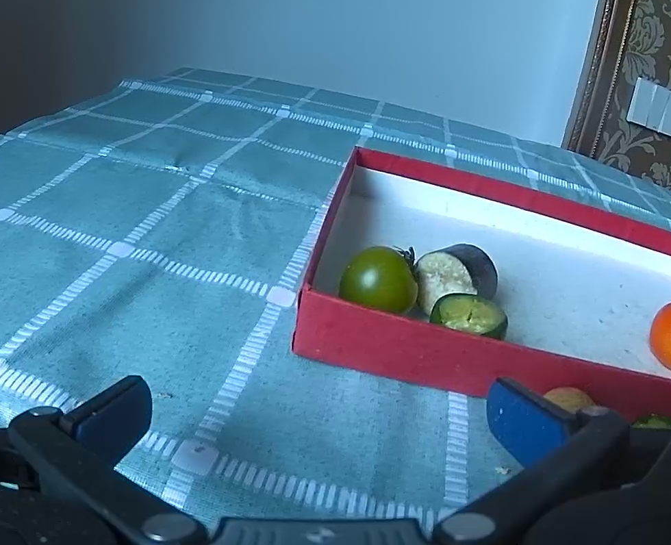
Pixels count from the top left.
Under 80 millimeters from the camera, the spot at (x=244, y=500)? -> No.
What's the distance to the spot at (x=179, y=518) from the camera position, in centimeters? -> 6
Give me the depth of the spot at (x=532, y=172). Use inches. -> 20
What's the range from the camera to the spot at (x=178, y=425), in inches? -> 7
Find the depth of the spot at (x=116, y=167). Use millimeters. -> 332
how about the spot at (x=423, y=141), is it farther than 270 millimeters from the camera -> Yes.
